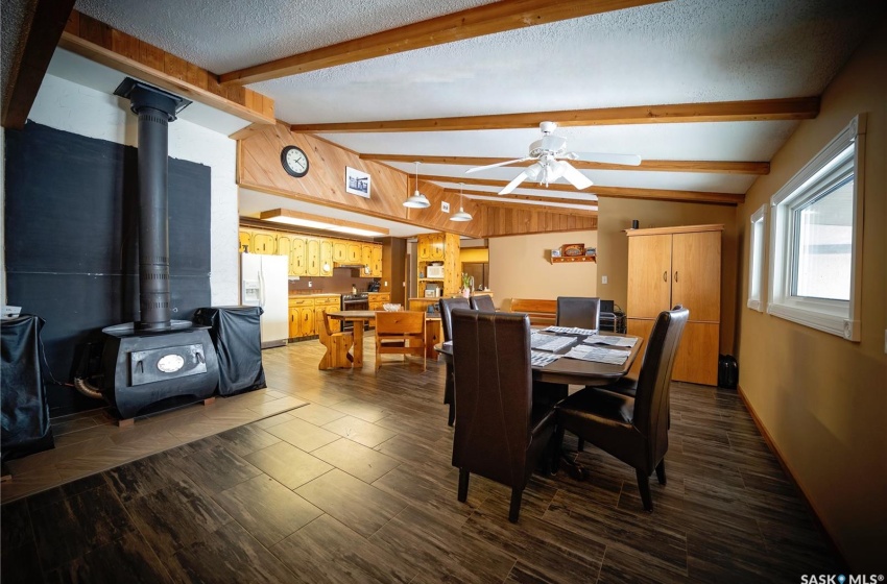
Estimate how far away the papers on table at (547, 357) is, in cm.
207.6
